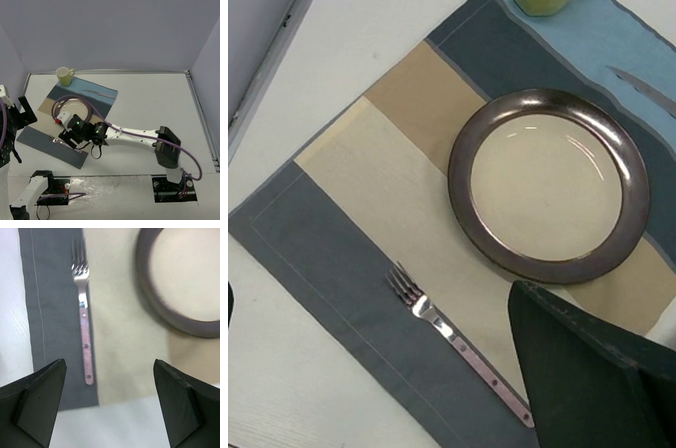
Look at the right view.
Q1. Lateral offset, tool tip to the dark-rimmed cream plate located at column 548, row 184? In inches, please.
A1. Right 7.2in

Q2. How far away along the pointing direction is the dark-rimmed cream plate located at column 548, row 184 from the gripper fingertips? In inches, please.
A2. Around 11.5in

